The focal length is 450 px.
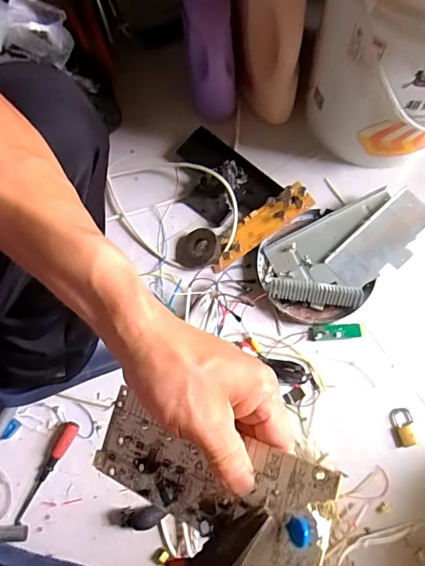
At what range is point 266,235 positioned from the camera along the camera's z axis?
77.4 centimetres

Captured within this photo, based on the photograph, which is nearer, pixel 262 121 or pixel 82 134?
pixel 82 134

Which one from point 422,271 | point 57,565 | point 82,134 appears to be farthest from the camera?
point 422,271

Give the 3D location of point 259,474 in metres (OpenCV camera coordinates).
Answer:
(0.029, 0.120, 0.277)

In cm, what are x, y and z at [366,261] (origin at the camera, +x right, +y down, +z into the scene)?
(26.1, -3.6, 75.4)

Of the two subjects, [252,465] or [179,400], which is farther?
[252,465]

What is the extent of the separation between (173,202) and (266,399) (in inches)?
23.88

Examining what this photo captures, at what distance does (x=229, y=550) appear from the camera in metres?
0.256

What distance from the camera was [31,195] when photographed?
28.3 centimetres

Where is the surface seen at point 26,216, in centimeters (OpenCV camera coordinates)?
(-11.3, -4.0, 27.8)

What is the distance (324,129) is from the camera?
0.803 m

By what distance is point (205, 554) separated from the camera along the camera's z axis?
26.4 centimetres

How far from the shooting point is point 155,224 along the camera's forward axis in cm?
82.3

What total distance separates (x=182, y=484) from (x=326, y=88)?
2.186ft

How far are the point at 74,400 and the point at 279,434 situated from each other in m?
0.546

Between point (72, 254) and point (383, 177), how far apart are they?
2.353ft

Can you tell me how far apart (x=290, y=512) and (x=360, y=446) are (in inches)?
19.48

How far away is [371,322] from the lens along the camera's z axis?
29.13 inches

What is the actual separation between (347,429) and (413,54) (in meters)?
0.540

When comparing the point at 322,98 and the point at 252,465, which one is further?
the point at 322,98

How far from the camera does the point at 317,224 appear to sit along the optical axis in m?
0.781

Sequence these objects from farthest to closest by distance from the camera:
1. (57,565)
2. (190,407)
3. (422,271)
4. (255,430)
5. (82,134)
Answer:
(422,271) → (57,565) → (82,134) → (255,430) → (190,407)

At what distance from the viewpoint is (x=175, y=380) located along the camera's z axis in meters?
0.257
